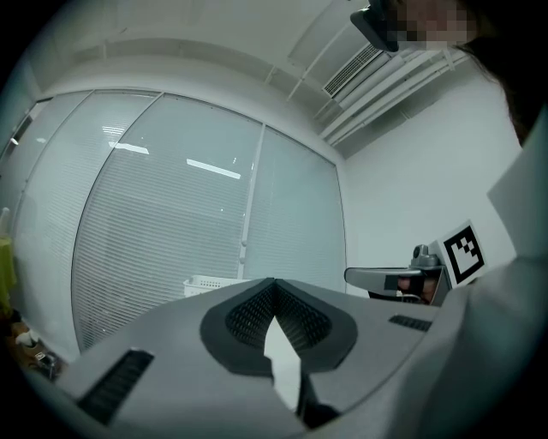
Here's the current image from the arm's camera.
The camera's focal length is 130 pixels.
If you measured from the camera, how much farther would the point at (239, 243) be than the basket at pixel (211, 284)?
Approximately 16.1 centimetres.
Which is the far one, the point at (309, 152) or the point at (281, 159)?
The point at (309, 152).
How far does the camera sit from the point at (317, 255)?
Approximately 104.7 centimetres.
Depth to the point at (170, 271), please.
Approximately 56.6 centimetres.
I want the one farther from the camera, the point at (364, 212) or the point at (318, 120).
The point at (318, 120).
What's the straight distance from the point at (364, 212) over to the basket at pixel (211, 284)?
Approximately 161.2 centimetres.
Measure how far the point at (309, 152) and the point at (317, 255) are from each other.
Approximately 117.7 centimetres.
